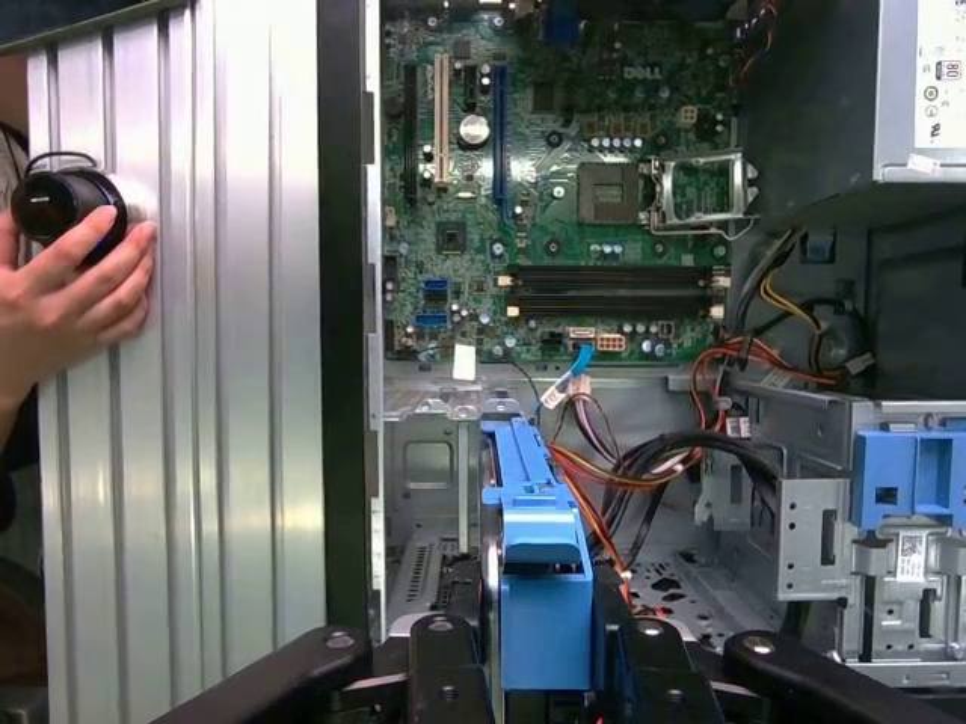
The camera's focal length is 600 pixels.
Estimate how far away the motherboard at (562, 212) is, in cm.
42.0
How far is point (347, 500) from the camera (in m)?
0.27
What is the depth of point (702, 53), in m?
0.41
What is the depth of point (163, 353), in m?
0.44
